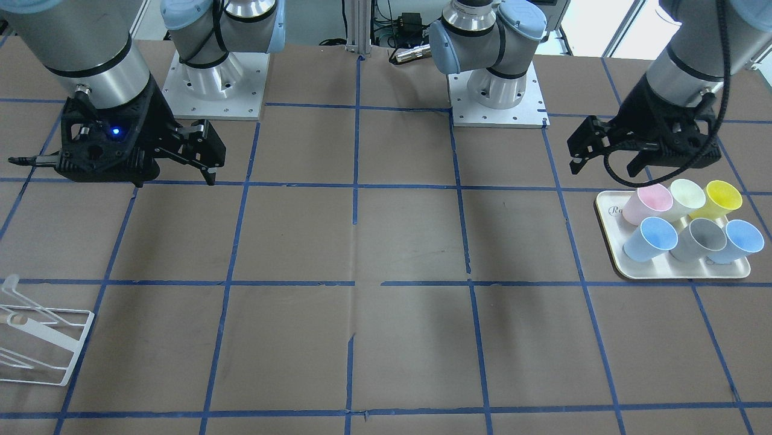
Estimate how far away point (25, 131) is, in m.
0.998
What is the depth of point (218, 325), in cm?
79.7
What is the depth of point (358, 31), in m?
1.134
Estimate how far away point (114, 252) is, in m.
0.863
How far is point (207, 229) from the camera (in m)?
0.900
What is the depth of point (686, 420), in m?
0.752
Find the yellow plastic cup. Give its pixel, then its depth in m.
(721, 199), 0.937 m
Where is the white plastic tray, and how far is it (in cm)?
(611, 205), 97.2 cm
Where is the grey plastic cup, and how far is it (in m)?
(701, 238), 0.886 m
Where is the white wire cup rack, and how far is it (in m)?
(38, 344), 0.766 m
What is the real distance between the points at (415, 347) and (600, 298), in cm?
39.7
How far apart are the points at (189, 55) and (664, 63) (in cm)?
93.5
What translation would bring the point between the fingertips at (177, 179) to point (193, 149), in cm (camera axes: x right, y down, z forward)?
4.5, -3.2, -5.1
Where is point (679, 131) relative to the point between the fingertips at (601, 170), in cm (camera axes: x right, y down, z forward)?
0.6, -2.5, -16.4
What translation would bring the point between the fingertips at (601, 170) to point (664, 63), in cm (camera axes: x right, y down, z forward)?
-2.4, -9.4, -18.3
